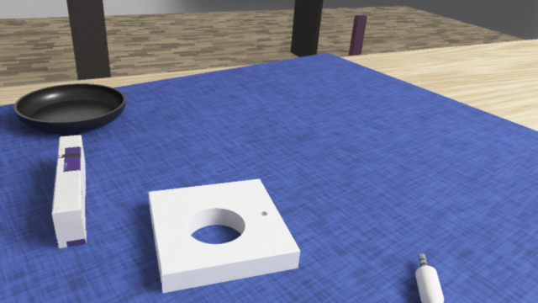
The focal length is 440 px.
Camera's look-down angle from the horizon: 28 degrees
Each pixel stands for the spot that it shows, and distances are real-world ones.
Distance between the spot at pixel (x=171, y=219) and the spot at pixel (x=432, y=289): 5.4 inches
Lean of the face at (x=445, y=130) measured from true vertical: 90 degrees
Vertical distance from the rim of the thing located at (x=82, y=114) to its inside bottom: 0.5 inches
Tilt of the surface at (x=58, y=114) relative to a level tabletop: 0 degrees
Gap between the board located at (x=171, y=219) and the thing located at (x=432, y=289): 2.4 inches
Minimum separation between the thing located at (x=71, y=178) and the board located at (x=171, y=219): 1.4 inches
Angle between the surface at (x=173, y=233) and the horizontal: 0 degrees
